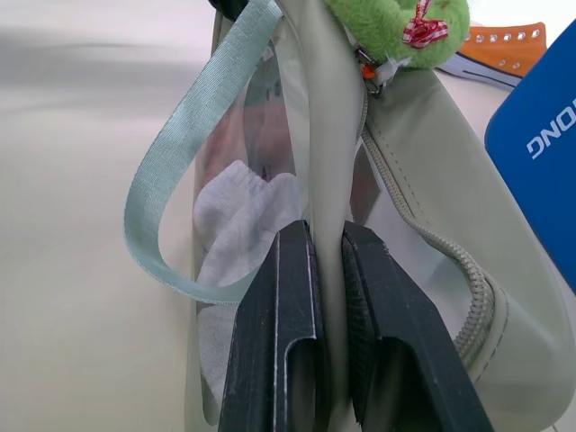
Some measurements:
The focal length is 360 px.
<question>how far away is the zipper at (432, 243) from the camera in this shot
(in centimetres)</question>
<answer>9.8 centimeters</answer>
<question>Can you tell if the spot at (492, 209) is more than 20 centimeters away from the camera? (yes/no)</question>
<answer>no</answer>
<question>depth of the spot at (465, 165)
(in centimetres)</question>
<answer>11.2 centimeters</answer>
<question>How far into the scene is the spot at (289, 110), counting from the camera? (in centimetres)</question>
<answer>11.8 centimeters</answer>
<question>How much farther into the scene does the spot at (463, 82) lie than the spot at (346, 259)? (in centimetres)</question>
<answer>44.1 centimeters</answer>
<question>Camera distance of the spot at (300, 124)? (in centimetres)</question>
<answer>11.3 centimeters</answer>
